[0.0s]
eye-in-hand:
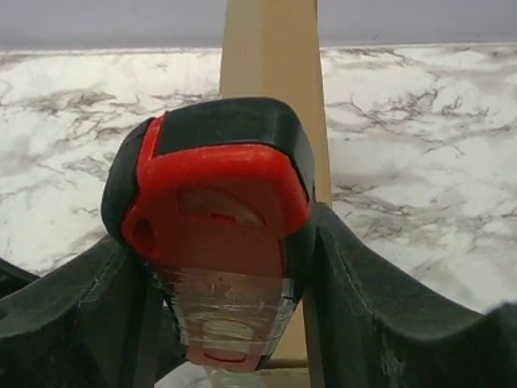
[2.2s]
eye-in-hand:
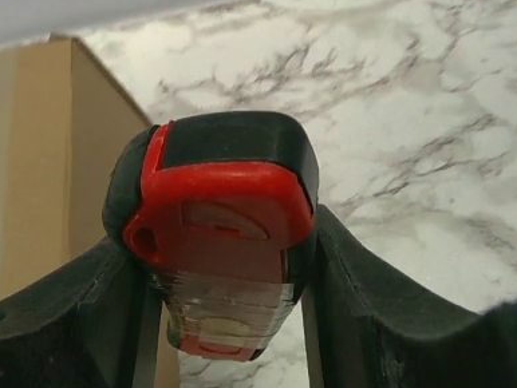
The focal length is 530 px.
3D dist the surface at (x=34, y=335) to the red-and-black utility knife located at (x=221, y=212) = 0.031 metres
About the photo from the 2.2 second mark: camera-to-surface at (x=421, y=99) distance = 0.466 metres
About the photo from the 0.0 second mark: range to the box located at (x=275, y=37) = 0.331 metres
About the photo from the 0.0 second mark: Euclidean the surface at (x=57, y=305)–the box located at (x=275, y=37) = 0.279 metres
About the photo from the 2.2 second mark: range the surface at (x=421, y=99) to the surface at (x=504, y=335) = 0.462 metres
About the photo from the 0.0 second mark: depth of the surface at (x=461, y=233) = 0.471 metres
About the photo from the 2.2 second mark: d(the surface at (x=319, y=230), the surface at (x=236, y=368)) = 0.324 metres
